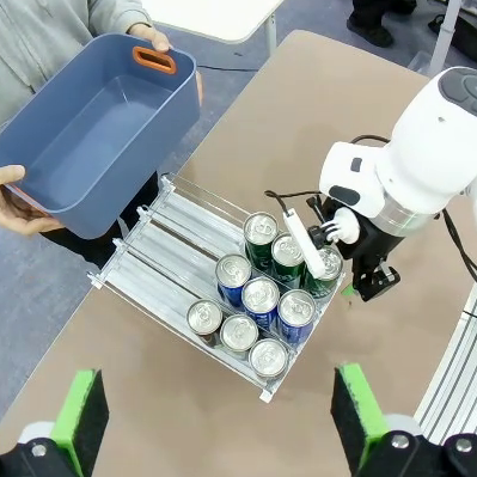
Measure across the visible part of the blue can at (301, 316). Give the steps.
Real span ≈ 4.8 cm
Edges: (279, 316), (315, 316)
Span in pixels = 315 - 279 = 36 px
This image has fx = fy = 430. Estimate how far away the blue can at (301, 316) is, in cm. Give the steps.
Distance from the camera = focal length · real span / span in pixels = 430 · 4.8 / 36 = 57.3 cm
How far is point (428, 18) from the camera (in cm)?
218.0
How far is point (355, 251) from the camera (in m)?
0.460
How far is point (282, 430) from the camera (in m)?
0.630
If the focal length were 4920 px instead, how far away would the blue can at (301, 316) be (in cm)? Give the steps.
Distance from the camera = focal length · real span / span in pixels = 4920 · 4.8 / 36 = 656.0 cm
